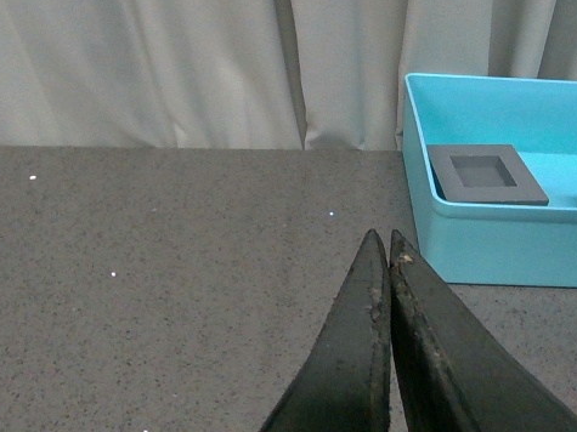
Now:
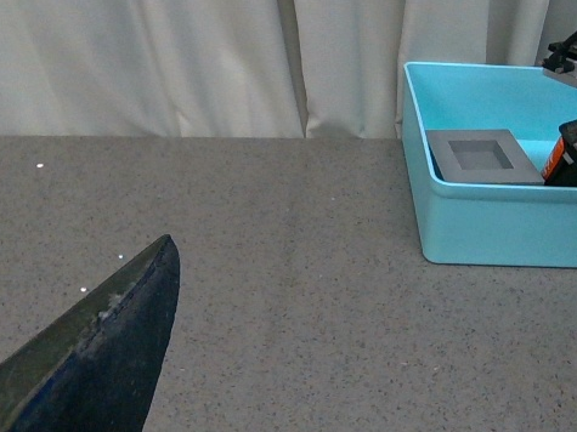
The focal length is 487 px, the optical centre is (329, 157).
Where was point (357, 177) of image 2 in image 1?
[357, 191]
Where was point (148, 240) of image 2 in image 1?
[142, 257]
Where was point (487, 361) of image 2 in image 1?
hidden
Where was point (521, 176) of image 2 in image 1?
[525, 194]
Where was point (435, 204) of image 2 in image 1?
[436, 223]
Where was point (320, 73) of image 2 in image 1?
[319, 84]
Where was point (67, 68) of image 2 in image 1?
[61, 78]
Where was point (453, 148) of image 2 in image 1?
[455, 164]
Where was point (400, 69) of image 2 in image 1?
[400, 81]
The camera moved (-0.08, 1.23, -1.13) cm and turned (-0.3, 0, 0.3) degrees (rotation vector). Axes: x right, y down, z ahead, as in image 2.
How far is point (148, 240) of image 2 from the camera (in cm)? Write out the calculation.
Match in image 1: (142, 257)
Lens distortion: small
Corrected for the turn = (142, 257) rotated by (0.3, 0, -0.3) degrees = (143, 255)
Disparity in y = 255 - 240 = 15 px
Pixels from centre = 255 - 157 = 98 px
Depth = (focal length * move down - pixels from centre * move ahead) / disparity = (487 * 1.23 - 98 * (-1.13)) / 15 = (599.01 - (-110.74)) / 15 = 709.75 / 15 = 47.3 cm
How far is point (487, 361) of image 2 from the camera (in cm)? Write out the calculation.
Match in image 1: hidden, so can't triangulate
Depth by eye ≈ 36.9 cm
